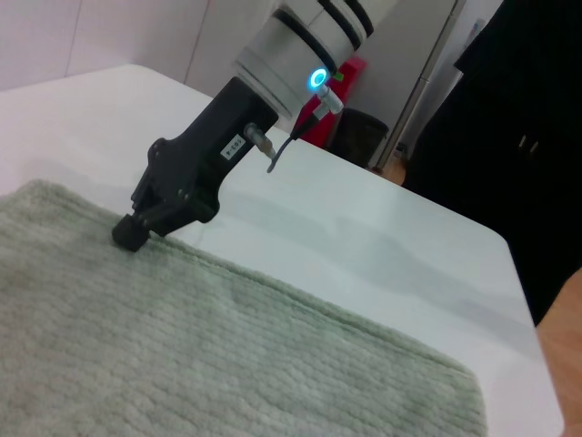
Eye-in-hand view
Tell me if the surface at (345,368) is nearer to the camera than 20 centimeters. No
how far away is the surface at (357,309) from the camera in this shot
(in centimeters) 44.6
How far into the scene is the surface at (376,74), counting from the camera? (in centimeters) 290.1
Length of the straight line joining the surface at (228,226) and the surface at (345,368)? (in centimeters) 17.4
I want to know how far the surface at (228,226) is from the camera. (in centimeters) 48.6
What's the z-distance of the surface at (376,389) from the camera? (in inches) 14.4
